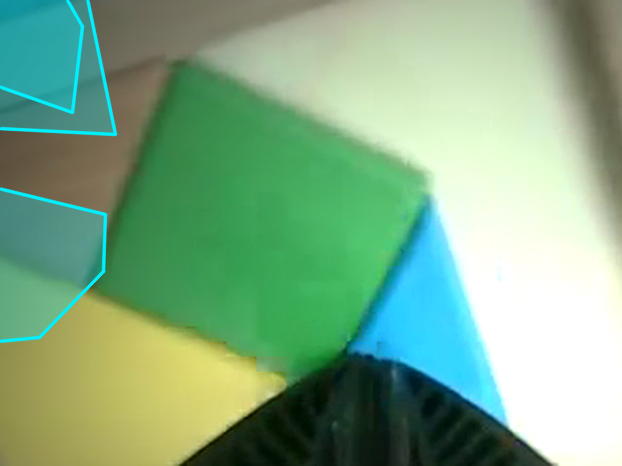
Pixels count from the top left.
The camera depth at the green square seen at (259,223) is 0.111 m.
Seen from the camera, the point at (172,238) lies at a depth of 0.113 m.
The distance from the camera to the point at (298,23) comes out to 0.108 m.
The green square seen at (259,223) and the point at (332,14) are 0.028 m apart.
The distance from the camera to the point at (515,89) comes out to 0.108 m.
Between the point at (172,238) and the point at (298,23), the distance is 0.032 m.
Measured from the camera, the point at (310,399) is 0.110 m away.
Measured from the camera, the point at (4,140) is 0.111 m away.
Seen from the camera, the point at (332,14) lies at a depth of 0.107 m.
